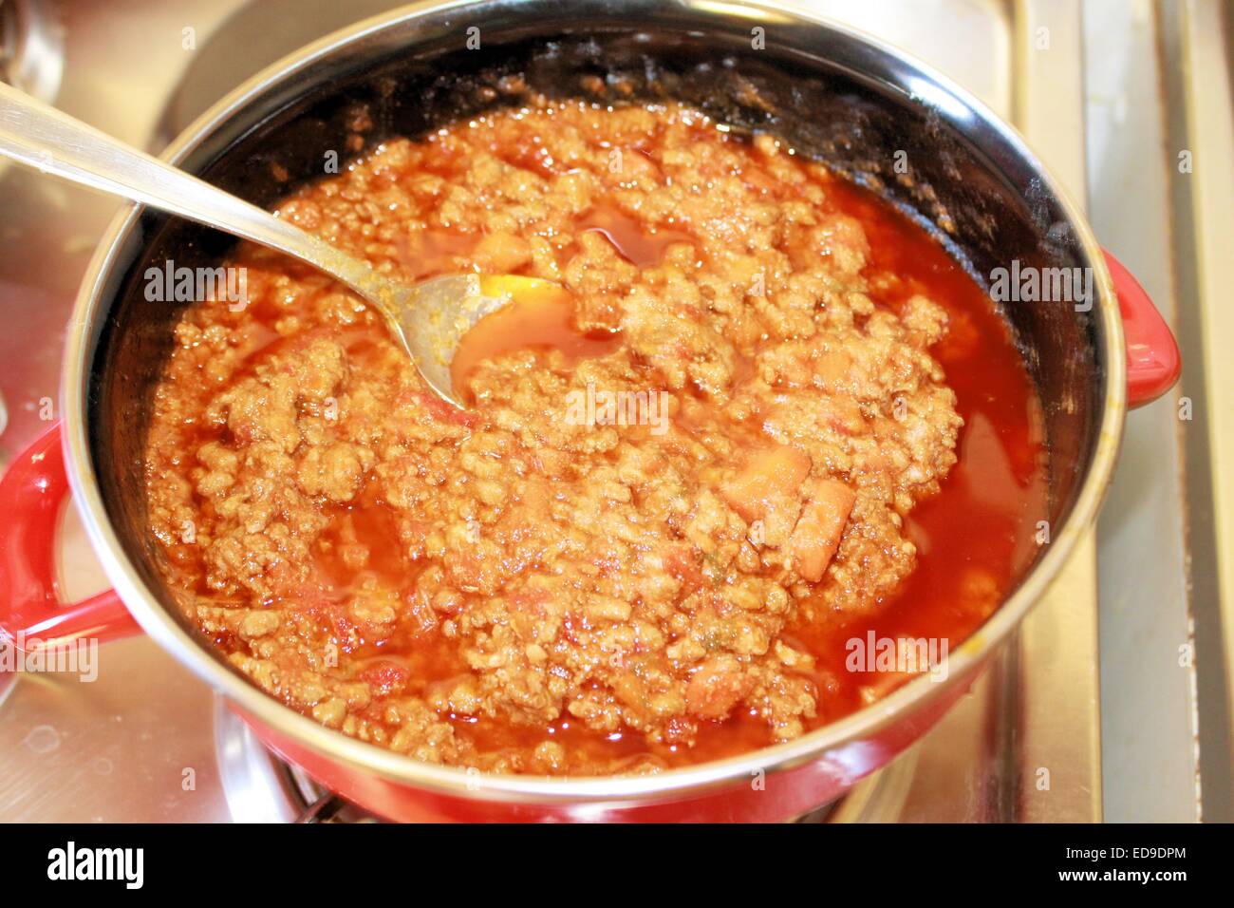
closest to cam between the surface at 722,278 and the red pot handle @ 1144,340?
the red pot handle @ 1144,340
How far from the surface at 171,201 is the red pot handle @ 1144,340?
9.3 in
Camera-to-surface at 498,519 range?
16.1 in
Give me the range from the camera to the surface at 171,201.
15.9 in
How far off is the surface at 914,424 from whoever took this picture?
16.8 in
